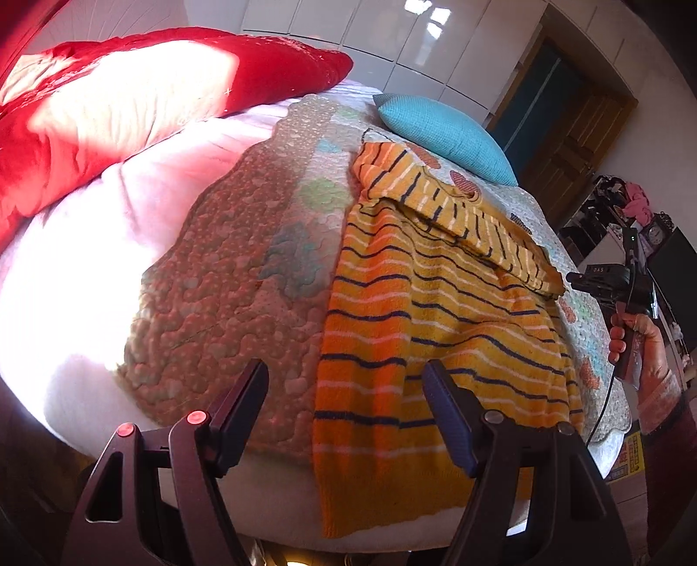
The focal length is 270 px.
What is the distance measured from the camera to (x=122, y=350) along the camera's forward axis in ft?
0.415

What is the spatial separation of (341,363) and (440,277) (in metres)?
0.156

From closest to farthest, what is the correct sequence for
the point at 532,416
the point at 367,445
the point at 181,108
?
the point at 367,445 → the point at 532,416 → the point at 181,108

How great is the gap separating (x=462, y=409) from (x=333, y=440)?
95 millimetres

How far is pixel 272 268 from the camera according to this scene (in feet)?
0.749

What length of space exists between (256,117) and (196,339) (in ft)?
1.617

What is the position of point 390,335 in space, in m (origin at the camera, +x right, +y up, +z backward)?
(0.032, -0.033, -0.191)

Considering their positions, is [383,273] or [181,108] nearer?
[383,273]

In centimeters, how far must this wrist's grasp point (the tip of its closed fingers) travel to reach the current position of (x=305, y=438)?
6.5

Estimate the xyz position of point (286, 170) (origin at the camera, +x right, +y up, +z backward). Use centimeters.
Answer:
(-8.0, 16.2, -32.8)

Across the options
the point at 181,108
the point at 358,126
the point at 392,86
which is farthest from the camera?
the point at 392,86

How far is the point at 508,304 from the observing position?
30.1 cm

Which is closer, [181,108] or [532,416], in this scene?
[532,416]

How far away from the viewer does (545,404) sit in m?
0.207

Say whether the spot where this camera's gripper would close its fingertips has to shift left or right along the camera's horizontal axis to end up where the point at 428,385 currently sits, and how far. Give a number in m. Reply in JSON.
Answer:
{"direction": "right", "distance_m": 0.035}

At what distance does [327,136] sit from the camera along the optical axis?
0.452 metres

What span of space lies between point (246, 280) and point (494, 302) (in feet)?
0.912

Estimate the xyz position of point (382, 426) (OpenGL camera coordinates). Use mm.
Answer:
(22, -84, -150)

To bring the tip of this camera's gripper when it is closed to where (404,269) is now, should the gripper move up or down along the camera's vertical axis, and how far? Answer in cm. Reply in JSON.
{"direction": "up", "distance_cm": 5.4}

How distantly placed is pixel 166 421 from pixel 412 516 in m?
0.168

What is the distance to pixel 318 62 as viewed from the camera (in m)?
0.591

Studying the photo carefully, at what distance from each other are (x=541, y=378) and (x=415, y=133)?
1.936 ft

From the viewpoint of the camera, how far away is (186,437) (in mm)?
60

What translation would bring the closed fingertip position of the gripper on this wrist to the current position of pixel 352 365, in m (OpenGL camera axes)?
(0.005, -0.015, -0.045)

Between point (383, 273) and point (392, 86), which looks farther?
point (392, 86)

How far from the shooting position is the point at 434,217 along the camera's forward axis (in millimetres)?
323

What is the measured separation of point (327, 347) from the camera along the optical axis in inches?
7.32
